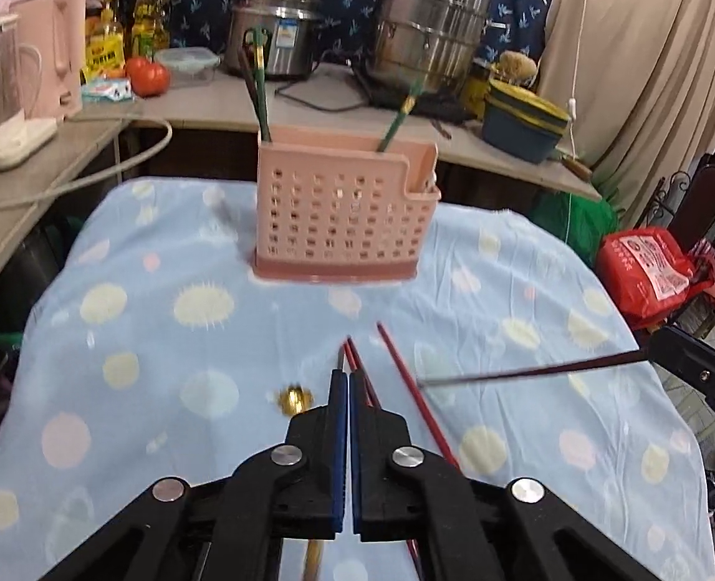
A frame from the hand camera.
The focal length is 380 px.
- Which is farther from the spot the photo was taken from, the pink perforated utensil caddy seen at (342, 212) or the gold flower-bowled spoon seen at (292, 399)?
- the pink perforated utensil caddy
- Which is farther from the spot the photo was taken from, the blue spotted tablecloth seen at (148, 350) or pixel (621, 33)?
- pixel (621, 33)
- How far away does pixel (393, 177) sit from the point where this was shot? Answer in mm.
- around 351 millimetres
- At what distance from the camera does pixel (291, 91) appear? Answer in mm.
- around 822 millimetres
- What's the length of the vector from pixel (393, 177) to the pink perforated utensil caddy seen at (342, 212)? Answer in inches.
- around 2.3 inches
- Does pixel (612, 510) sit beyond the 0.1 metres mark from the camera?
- yes
